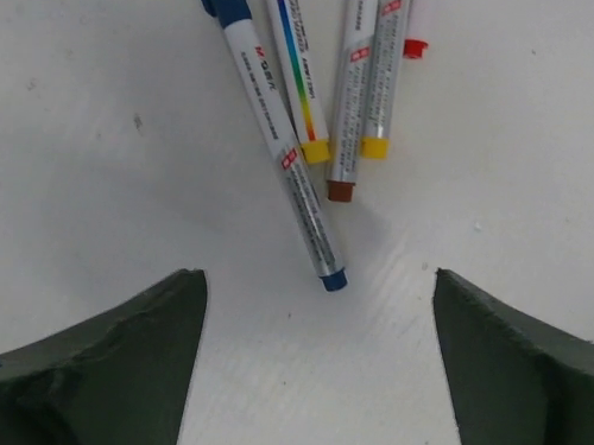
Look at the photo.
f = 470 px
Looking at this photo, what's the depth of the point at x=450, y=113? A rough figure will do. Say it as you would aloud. eighteen centimetres
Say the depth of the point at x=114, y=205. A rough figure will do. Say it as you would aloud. seventeen centimetres
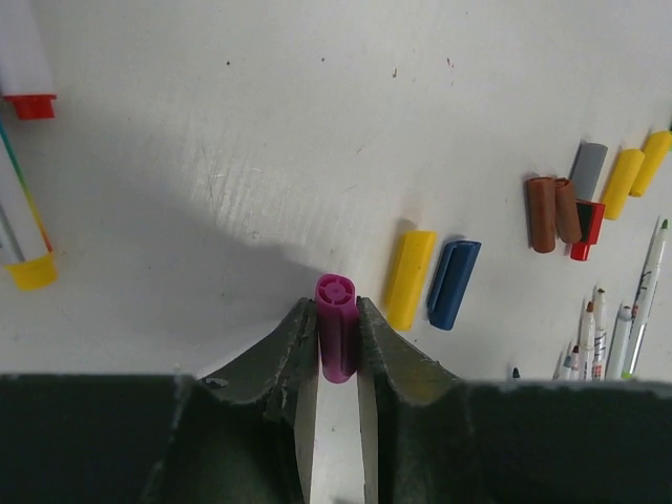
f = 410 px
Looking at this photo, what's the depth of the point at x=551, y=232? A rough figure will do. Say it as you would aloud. twenty-one centimetres
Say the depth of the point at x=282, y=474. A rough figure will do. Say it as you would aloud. seven centimetres
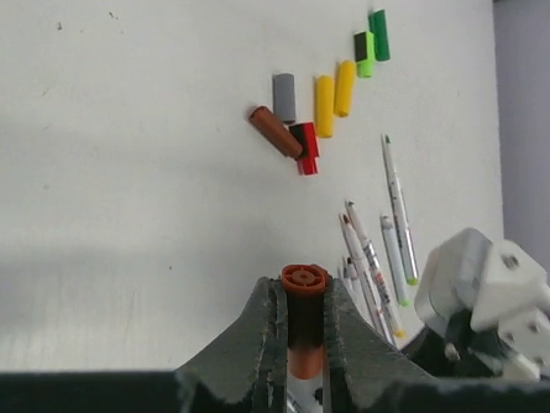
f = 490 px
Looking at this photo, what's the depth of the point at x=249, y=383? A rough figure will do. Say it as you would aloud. seven centimetres
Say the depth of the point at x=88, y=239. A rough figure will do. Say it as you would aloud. twenty-one centimetres
